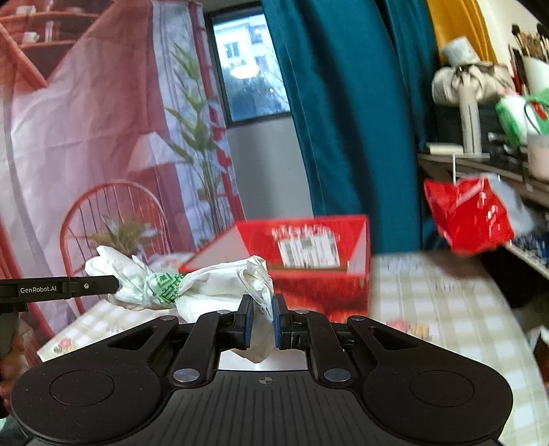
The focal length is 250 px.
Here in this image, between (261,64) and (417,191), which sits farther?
(261,64)

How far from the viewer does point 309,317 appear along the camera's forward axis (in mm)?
93

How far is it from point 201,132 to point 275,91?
1.382 metres

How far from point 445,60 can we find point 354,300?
29.08 inches

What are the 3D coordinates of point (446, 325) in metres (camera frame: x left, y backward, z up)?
(-0.297, -0.317, -0.138)

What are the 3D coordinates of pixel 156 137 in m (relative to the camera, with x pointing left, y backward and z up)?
(0.373, -0.805, 0.363)

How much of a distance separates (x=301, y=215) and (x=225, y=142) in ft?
3.996

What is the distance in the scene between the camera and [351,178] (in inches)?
22.63

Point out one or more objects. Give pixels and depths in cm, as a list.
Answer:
- red sack (469, 219): 31.1 cm
- red box (309, 253): 55.4 cm
- desk (445, 308): 35.1 cm

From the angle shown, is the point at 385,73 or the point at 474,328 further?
the point at 385,73

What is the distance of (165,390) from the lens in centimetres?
5.0

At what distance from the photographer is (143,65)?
2.294 ft

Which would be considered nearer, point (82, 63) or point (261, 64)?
point (82, 63)

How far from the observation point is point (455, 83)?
369 millimetres

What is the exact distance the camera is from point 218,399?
0.158 feet

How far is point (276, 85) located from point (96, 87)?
183.4cm

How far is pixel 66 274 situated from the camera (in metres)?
0.533

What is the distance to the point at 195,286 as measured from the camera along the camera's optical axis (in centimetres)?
15.1
